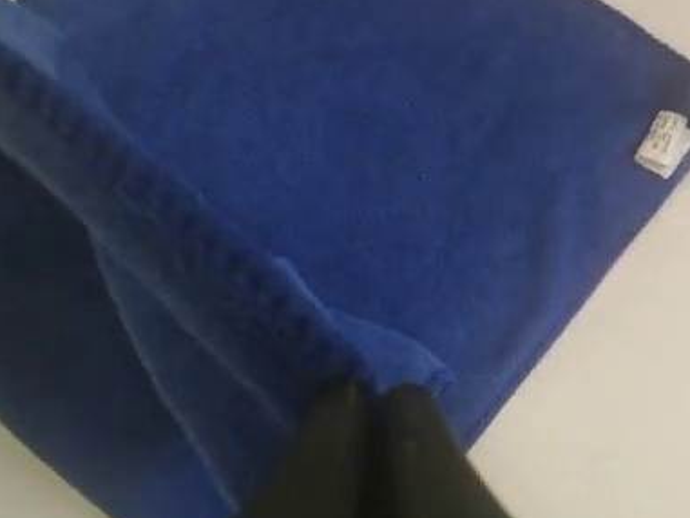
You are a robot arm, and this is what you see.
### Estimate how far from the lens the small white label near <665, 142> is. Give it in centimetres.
Depth: 40.2 centimetres.

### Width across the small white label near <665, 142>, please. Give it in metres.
Around 0.019 metres across.

